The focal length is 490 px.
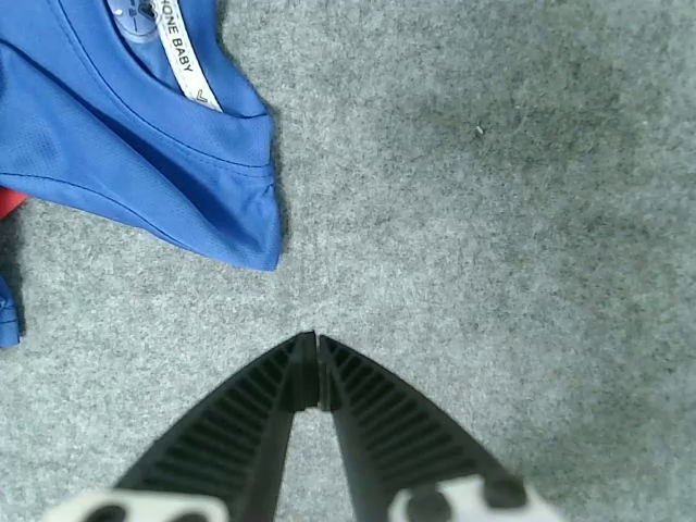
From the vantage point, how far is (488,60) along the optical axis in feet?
0.658

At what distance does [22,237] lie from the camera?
225mm

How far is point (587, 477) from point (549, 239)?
12.3cm

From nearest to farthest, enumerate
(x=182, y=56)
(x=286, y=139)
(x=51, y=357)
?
(x=182, y=56) → (x=286, y=139) → (x=51, y=357)

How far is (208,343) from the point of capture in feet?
0.761

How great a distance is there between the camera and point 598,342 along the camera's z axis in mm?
227

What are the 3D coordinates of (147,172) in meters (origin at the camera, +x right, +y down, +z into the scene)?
(-0.080, -0.036, 0.199)

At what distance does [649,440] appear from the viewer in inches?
9.33

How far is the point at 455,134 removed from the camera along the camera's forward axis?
207mm

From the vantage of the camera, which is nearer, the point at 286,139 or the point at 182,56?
the point at 182,56

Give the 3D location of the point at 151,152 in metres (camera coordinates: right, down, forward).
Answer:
(-0.081, -0.046, 0.205)

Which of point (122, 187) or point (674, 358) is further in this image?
point (674, 358)

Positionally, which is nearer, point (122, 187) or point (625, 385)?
point (122, 187)

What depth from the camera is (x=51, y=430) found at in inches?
9.66

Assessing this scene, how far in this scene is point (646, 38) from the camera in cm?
19.7

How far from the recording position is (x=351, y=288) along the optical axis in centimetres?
22.4

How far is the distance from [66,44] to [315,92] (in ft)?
0.311

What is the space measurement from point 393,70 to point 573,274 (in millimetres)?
119

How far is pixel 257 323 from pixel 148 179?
0.079m

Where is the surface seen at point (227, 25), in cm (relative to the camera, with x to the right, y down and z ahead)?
(-4.8, -9.6, 20.0)

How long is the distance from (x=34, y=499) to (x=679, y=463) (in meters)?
0.326

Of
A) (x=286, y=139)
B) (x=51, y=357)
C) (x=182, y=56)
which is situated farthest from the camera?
(x=51, y=357)
